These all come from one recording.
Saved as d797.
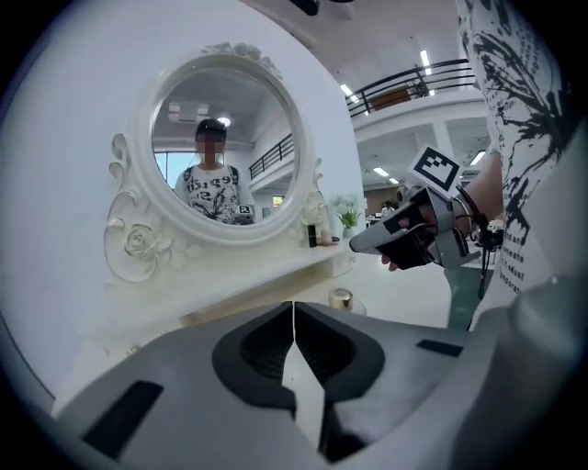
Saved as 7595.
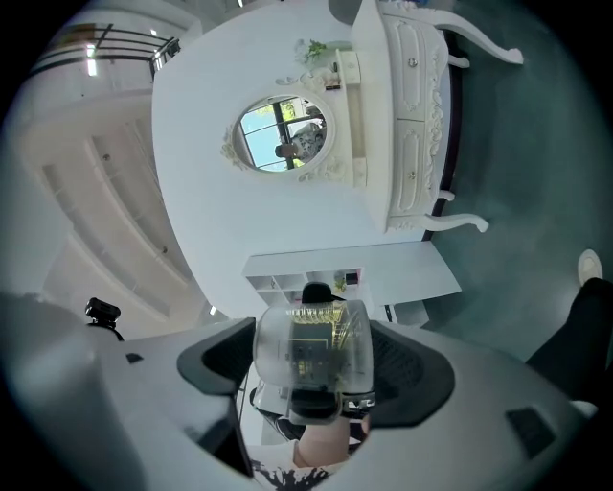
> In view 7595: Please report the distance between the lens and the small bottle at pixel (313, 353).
0.084 m
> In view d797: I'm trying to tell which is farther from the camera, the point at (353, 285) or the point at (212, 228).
the point at (353, 285)
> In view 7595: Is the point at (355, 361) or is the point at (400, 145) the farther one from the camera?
the point at (400, 145)
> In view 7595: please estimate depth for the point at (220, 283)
1.948 m
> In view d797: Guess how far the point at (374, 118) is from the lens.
1.964 m
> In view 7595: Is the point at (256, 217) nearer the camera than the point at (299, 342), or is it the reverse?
the point at (299, 342)
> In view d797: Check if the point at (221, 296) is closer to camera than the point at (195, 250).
yes
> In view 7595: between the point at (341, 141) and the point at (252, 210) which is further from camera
the point at (252, 210)
